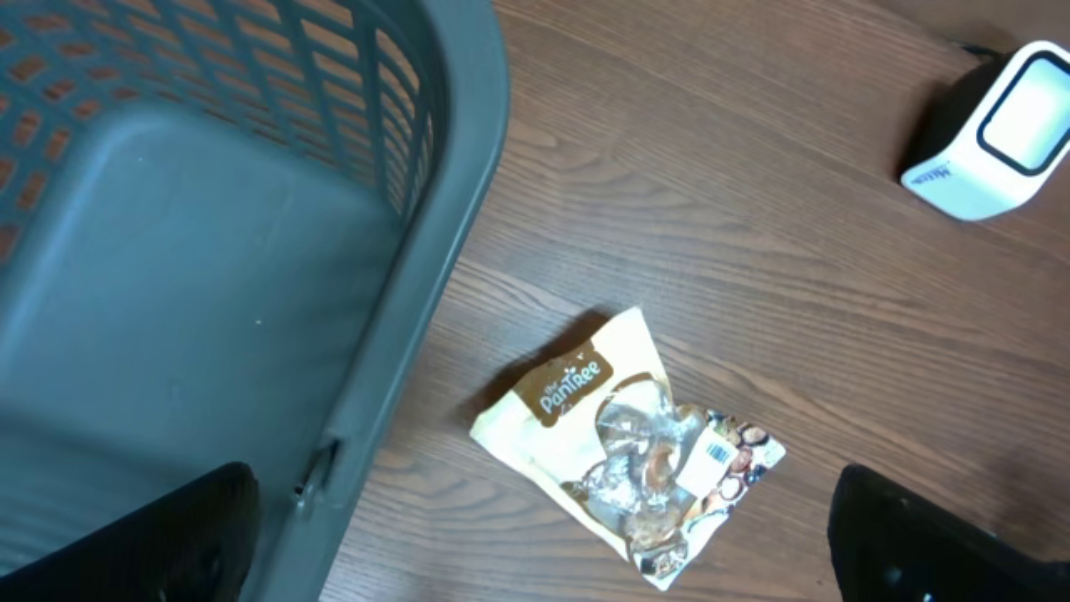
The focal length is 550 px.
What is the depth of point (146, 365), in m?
0.382
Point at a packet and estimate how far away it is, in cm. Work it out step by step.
Location: (644, 462)
Edges: (546, 365), (723, 521)
Span in the image = √((723 − 546)² + (521 − 365)²) = 236 px
Real span ≈ 19.4 cm
Depth = focal length × real span / span in the image = 550 × 19.4 / 236 = 45.2 cm
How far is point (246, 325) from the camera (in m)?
0.394
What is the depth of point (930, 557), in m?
0.069
